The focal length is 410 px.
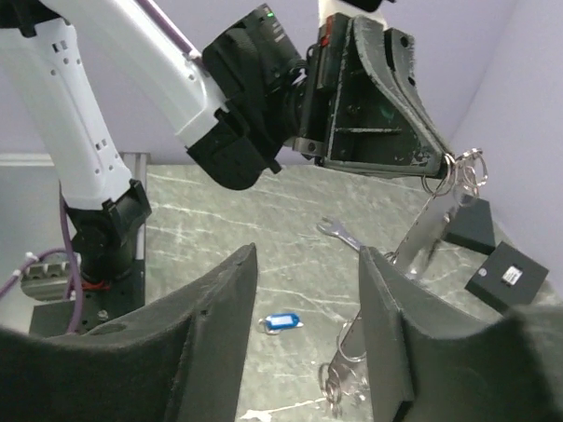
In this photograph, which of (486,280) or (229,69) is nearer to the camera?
(229,69)

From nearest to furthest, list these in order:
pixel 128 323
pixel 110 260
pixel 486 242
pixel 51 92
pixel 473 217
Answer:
pixel 128 323
pixel 51 92
pixel 110 260
pixel 486 242
pixel 473 217

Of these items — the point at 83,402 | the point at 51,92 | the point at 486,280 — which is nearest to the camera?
the point at 83,402

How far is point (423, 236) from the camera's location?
21.7cm

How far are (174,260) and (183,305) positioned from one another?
565mm

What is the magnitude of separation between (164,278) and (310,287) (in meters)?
0.218

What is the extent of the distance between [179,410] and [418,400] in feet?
0.138

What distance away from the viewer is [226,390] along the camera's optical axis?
109 millimetres

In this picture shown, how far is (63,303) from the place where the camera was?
549mm

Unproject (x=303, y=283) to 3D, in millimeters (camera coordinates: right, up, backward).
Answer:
(36, -114, -636)

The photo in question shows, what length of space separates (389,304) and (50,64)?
1.342 feet

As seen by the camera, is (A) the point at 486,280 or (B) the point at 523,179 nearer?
(A) the point at 486,280

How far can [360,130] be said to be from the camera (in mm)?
248

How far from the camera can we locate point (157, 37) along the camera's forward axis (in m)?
0.346

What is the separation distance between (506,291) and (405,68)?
0.551 metres

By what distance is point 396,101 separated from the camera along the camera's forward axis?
22.6 cm

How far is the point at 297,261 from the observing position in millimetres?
672

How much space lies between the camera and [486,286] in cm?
65.4

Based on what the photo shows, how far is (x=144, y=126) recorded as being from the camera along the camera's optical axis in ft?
2.592

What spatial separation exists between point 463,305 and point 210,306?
0.653 m

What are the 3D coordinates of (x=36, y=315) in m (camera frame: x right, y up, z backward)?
(-0.301, -0.129, -0.533)

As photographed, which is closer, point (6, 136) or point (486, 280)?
point (486, 280)

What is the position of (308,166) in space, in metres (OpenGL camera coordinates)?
(0.063, 0.099, -0.892)
